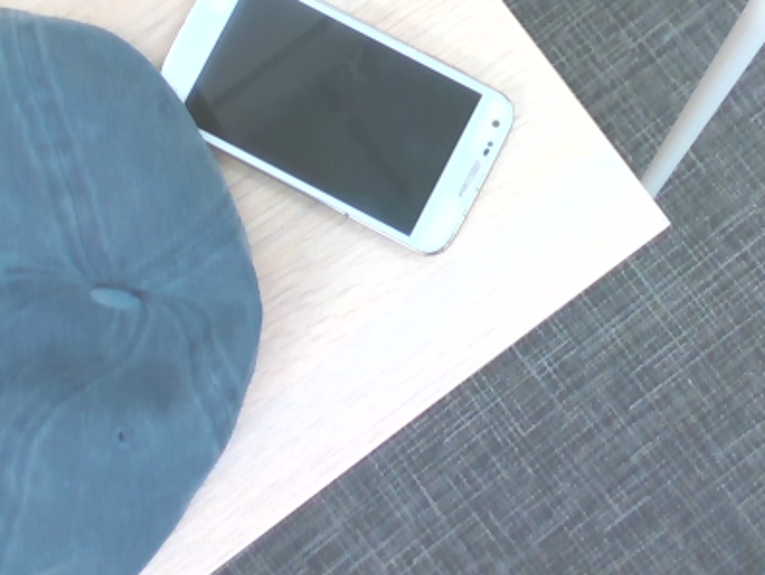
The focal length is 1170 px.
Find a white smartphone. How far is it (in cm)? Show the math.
Position in the image: (342, 107)
Endpoints: (182, 29), (483, 185)
Size in the image = sqrt((483 - 182)^2 + (185 - 29)^2) = 339 px
True size: about 12.7 cm
Depth = focal length * true size / size in the image = 1170 * 12.7 / 339 = 43.8 cm
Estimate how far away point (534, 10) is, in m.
1.280
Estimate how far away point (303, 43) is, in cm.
43.8
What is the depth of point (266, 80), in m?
0.438
